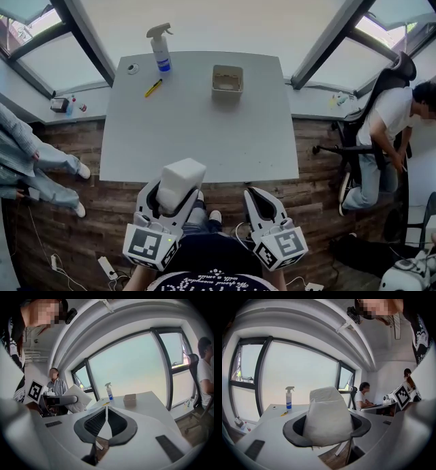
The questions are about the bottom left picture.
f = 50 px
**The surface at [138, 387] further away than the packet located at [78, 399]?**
yes

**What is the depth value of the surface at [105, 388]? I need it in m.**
Looks like 1.232 metres.

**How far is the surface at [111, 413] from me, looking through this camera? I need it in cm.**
I'd estimate 8.7 centimetres.

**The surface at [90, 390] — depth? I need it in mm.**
Roughly 1373 millimetres from the viewpoint.

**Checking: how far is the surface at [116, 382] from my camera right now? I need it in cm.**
The camera is 108.5 centimetres from the surface at [116, 382].

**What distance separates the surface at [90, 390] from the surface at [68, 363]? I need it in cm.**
Roughly 109.1 centimetres in a straight line.

